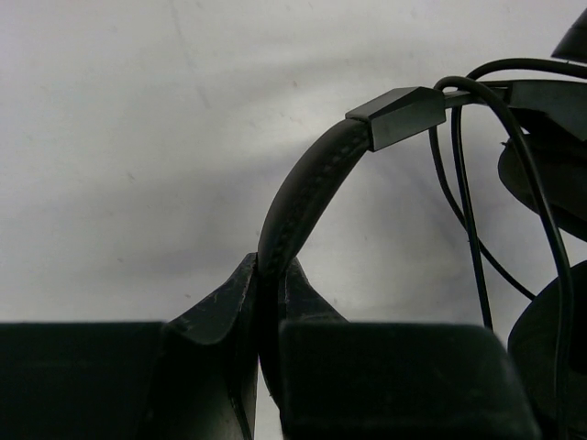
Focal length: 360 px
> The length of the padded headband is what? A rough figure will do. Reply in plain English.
6 cm.
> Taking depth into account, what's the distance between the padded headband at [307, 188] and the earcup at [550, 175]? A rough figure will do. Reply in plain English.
About 9 cm, straight-line.
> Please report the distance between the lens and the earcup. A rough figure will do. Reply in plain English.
The depth is 13 cm.
